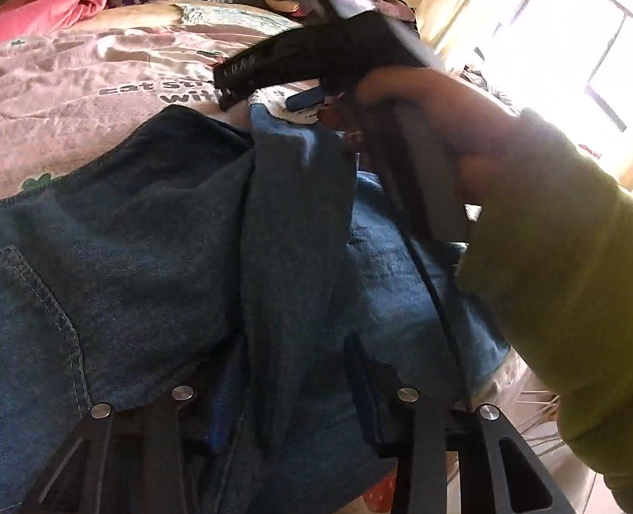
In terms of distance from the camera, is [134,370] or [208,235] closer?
[134,370]

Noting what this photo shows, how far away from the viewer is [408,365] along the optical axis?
0.403 feet

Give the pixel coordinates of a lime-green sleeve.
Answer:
(576, 289)

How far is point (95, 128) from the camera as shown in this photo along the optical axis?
0.432 ft

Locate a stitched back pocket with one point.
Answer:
(4,316)

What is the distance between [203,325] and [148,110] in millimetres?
170

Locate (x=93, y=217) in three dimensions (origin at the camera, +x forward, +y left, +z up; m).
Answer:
(0.094, 0.096, 0.019)

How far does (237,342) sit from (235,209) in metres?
0.058

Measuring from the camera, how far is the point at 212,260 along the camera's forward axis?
4.26 inches

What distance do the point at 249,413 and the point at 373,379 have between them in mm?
46

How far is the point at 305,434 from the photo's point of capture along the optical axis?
94 millimetres

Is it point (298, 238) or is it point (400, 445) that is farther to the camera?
point (298, 238)

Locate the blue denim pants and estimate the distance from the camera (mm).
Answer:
(123,253), 92 mm

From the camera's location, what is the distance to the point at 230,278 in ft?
0.359

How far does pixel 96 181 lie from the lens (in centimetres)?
10.9

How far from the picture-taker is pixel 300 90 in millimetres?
303

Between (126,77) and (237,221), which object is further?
(126,77)

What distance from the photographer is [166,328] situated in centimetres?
8.9

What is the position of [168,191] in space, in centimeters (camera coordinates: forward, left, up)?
(11.6, 6.8, 3.1)

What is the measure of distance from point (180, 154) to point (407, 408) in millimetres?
150
